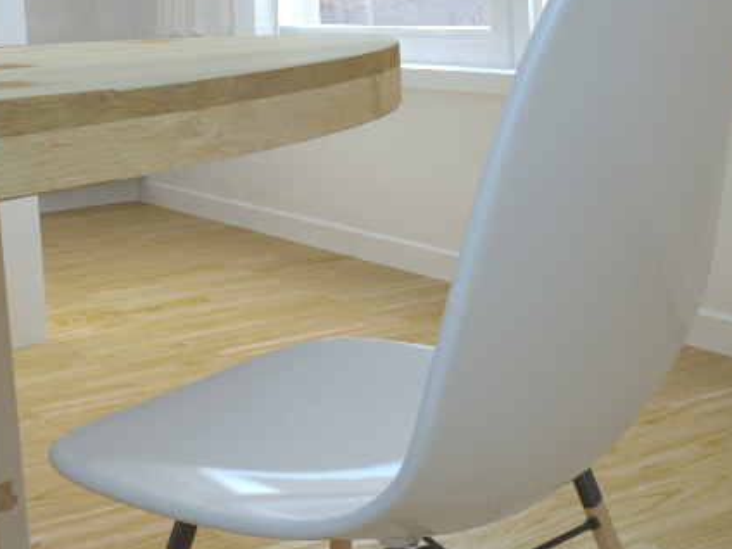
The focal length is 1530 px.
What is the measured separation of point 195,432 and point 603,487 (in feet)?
4.27

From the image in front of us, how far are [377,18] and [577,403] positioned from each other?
331cm

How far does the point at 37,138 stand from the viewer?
1.06m

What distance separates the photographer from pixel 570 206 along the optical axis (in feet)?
2.90

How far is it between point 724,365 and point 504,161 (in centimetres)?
227

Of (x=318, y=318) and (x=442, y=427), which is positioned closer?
(x=442, y=427)

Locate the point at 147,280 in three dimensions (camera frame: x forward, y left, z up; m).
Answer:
(4.11, 0.58, -0.01)

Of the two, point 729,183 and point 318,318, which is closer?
point 729,183

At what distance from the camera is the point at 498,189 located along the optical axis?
33.1 inches

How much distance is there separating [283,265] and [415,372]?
2.94 meters

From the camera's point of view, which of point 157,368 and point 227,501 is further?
point 157,368

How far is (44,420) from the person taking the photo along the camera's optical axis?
2.88 m

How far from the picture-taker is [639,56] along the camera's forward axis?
2.88 feet

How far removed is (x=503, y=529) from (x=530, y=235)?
1.42 meters

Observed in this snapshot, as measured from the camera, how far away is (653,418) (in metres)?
2.70

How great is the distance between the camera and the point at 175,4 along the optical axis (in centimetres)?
477

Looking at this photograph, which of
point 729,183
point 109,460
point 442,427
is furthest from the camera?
point 729,183

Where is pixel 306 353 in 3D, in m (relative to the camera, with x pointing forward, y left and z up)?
(1.34, 0.05, -0.07)

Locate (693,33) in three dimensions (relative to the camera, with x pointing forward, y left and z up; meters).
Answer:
(0.92, -0.20, 0.15)

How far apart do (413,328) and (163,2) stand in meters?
2.00

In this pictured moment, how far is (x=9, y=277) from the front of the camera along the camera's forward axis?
11.2 ft

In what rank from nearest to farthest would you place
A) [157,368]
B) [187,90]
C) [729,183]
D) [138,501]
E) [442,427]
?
[442,427], [138,501], [187,90], [729,183], [157,368]

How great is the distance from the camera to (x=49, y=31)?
5212mm
